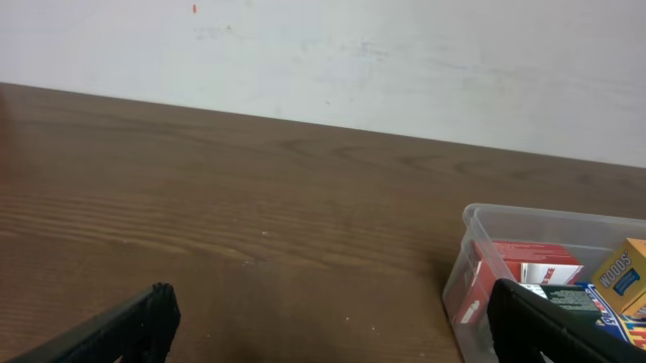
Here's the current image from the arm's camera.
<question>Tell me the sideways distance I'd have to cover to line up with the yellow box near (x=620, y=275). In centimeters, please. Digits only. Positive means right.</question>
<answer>25.8</answer>
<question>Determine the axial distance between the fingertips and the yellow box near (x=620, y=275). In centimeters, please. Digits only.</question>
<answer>14.9</answer>
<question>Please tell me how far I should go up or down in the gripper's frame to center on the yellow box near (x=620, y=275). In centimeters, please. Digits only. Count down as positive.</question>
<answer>12.6</answer>
